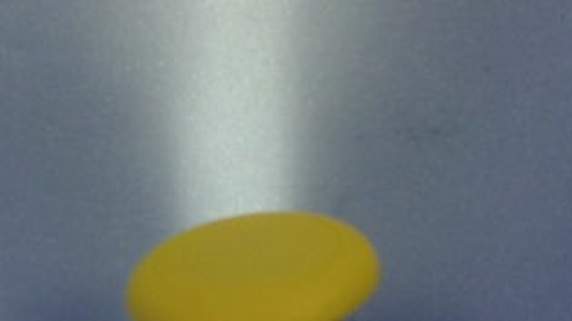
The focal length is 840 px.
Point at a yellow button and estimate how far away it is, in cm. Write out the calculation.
Position in the image: (269, 280)
Endpoints: (129, 283), (376, 283)
Apparent span = 376 - 129 = 247 px
Physical span ≈ 4.1 cm
Distance = focal length * physical span / apparent span = 840 * 4.1 / 247 = 13.9 cm
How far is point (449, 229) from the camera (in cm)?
19.0
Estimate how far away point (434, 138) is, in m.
0.184
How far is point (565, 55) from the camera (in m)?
0.179
